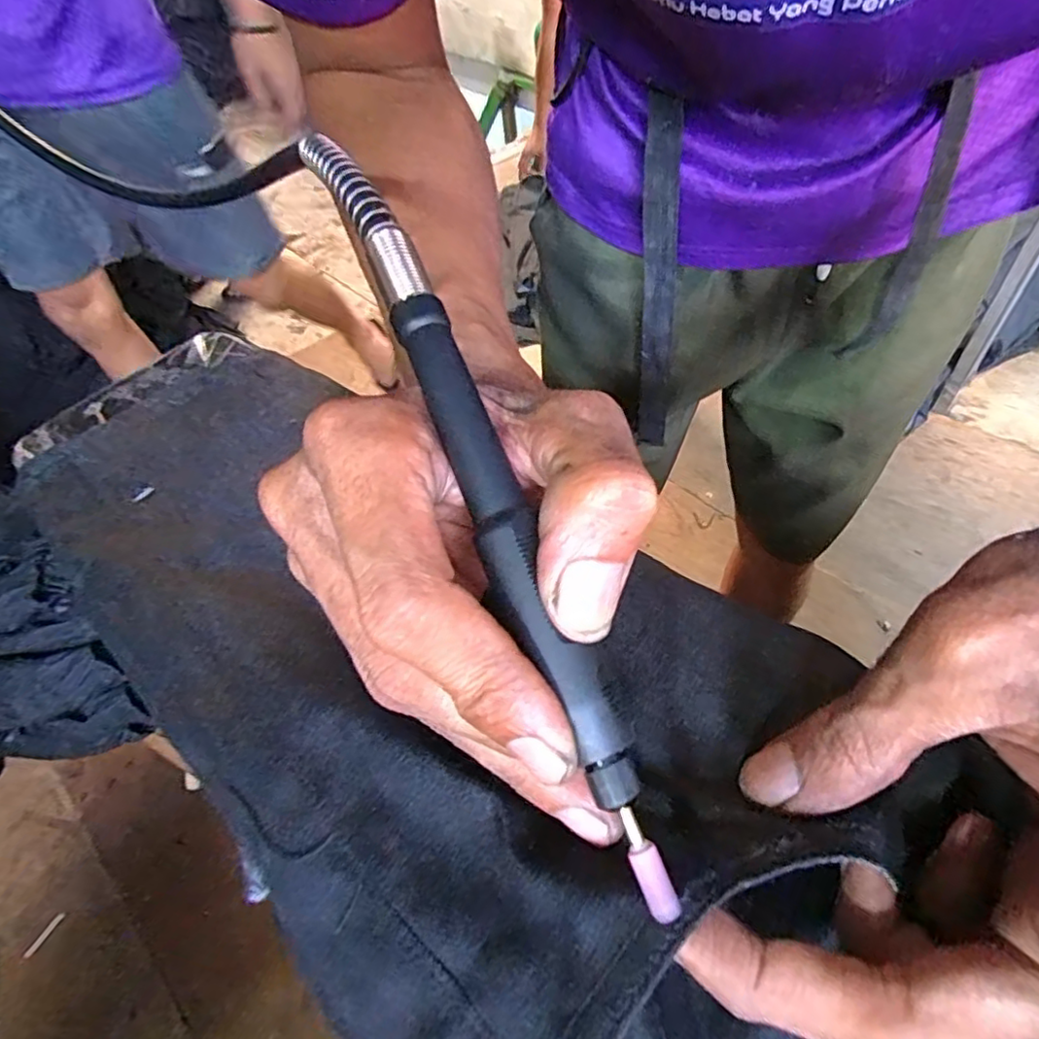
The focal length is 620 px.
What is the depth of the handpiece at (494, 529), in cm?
15.2
